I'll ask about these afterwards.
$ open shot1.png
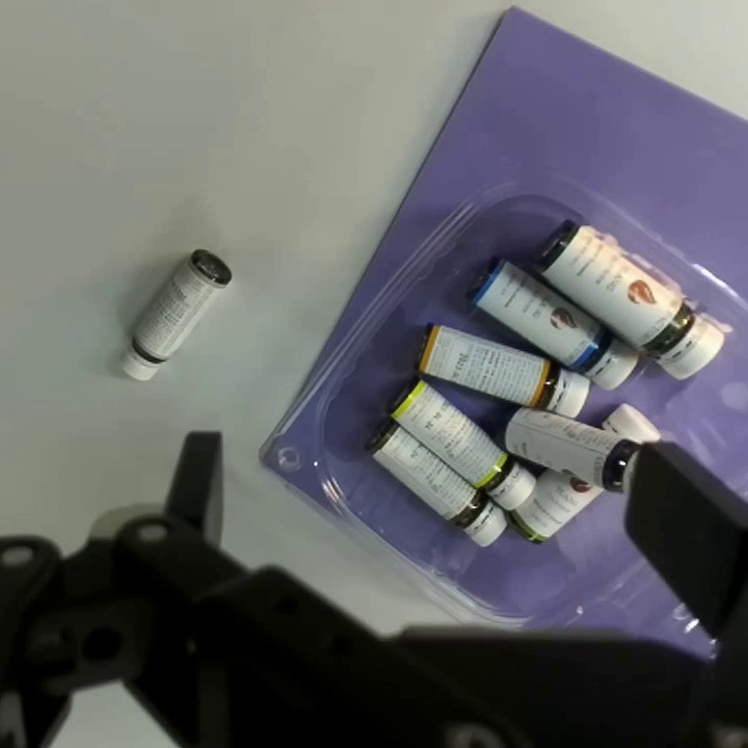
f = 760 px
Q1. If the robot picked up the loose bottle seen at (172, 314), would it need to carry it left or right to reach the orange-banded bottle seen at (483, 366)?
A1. right

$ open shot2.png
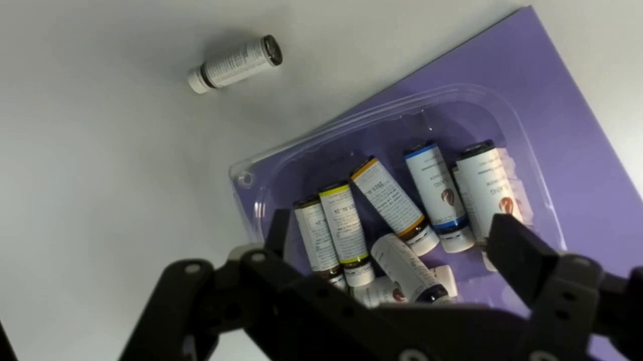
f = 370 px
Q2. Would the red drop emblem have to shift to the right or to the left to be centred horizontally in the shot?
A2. left

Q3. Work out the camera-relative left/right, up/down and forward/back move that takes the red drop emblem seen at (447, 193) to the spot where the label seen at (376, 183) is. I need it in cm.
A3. left by 5 cm, up by 1 cm, forward by 1 cm

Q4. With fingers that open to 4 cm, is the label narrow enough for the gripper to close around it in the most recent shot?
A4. yes

